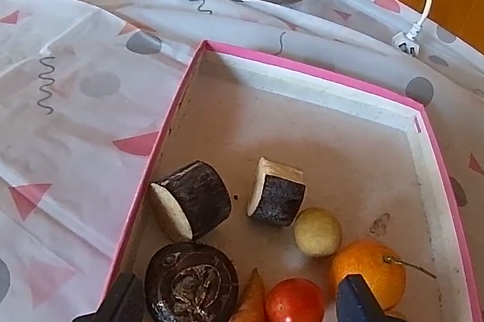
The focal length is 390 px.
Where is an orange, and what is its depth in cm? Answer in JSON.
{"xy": [362, 257], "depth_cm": 17.9}
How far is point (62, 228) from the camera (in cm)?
18.8
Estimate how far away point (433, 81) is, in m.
0.34
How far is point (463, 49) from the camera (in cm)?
43.8
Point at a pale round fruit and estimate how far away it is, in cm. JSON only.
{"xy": [316, 229], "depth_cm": 19.7}
